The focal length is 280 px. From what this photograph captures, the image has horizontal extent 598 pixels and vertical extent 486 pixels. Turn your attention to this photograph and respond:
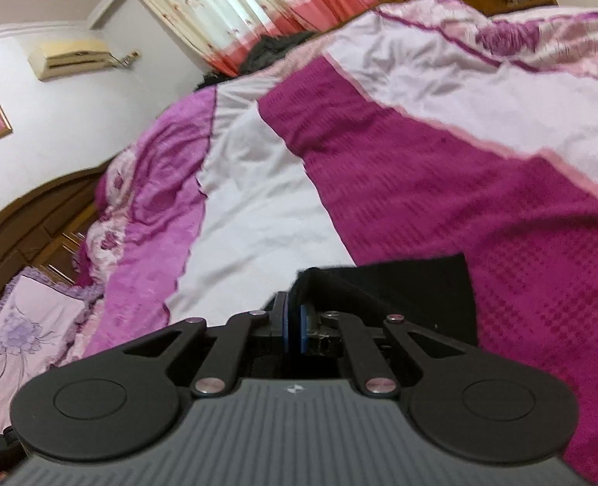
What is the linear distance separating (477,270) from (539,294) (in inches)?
1.82

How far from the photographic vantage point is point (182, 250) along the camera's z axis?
604 millimetres

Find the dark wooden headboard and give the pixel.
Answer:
(34, 218)

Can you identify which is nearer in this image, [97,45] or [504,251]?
[504,251]

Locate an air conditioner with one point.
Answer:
(69,57)

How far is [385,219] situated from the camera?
0.257m

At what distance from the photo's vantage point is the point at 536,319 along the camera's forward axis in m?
0.109

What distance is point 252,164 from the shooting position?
22.91 inches

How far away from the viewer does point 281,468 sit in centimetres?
3.5

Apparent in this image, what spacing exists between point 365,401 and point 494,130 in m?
0.302

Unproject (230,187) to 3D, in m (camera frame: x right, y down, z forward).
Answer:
(-0.155, -0.127, 0.639)

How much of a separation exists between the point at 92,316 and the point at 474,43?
1.163 meters

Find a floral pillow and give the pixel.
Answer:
(30, 330)

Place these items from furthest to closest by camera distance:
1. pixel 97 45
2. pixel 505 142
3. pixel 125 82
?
pixel 125 82 > pixel 97 45 > pixel 505 142

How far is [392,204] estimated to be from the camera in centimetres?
26.1

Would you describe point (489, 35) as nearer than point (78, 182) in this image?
Yes

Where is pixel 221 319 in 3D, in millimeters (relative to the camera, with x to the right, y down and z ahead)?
(-89, 89, 317)

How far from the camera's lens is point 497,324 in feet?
0.410

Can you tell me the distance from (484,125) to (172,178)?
86.6cm

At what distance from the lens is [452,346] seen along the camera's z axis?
2.76 inches
